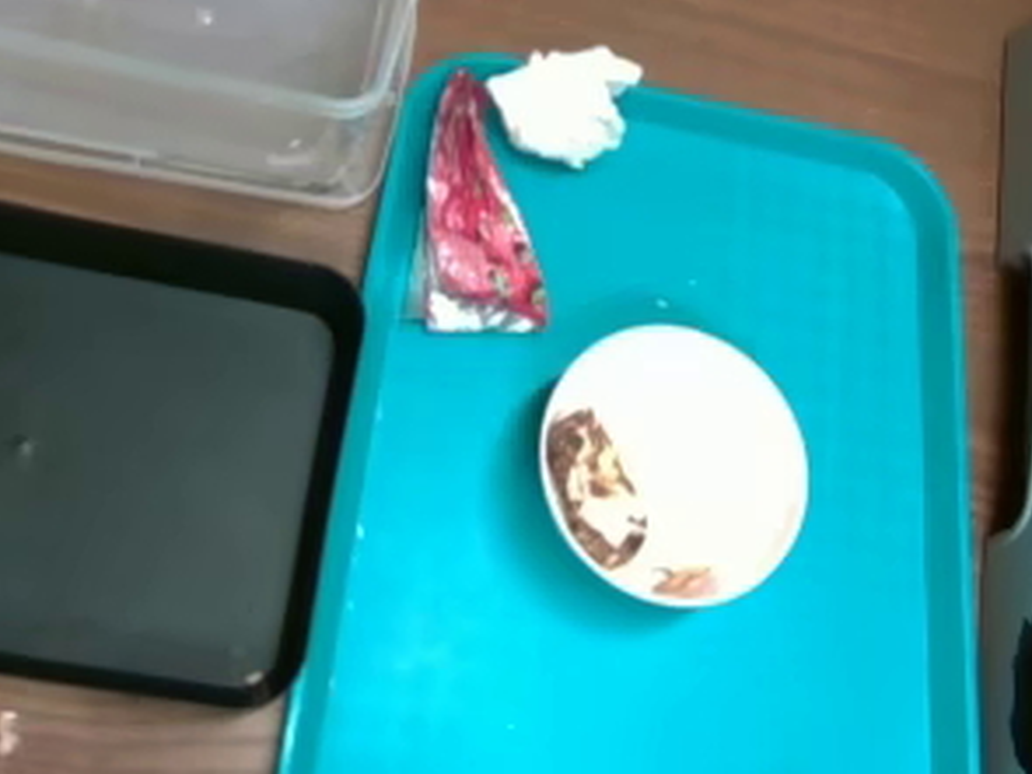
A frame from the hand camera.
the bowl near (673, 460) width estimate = 4.7 inches.
